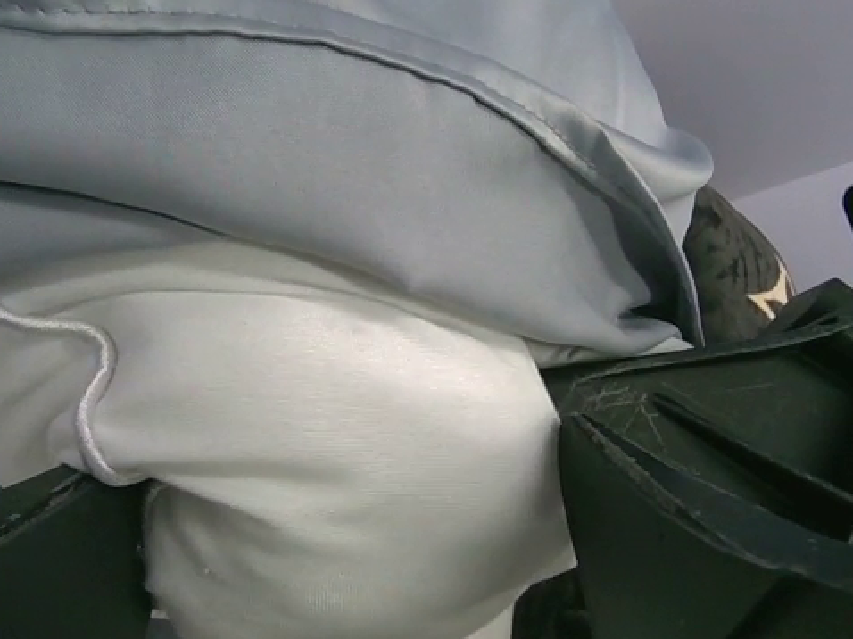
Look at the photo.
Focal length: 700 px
end effector tip to the pillow at (332,448) distance: 4.3 cm
the pillowcase hem at (368,109) approach depth from the jaw tips: 1.2 cm
